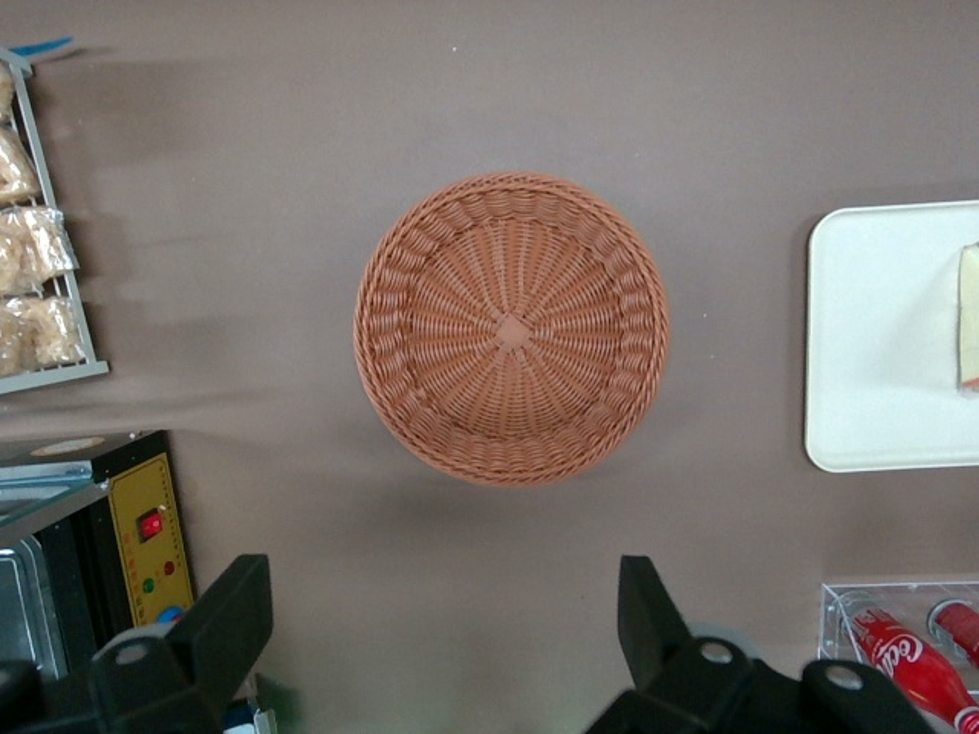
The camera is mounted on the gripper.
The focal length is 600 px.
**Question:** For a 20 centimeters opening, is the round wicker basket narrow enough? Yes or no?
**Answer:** No.

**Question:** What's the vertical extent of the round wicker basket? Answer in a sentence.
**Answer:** The round wicker basket rises 5.6 centimeters from the work surface.

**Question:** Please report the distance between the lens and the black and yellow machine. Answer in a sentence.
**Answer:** Along the camera's viewing axis, the black and yellow machine is 52.7 centimeters out.

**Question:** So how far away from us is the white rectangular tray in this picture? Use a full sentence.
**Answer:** The camera's distance to the white rectangular tray comes out to 60.1 centimeters.

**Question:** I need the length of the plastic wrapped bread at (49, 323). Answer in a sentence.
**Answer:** Along its longest axis, the plastic wrapped bread at (49, 323) measures 6.8 centimeters.

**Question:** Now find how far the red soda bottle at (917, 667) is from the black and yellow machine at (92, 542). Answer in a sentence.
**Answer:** Measured in 3D, the distance from the black and yellow machine at (92, 542) to the red soda bottle at (917, 667) is 74.3 centimeters.

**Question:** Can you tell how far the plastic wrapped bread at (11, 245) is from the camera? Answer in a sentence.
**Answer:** The estimated depth of the plastic wrapped bread at (11, 245) from the camera is 56.2 centimeters.

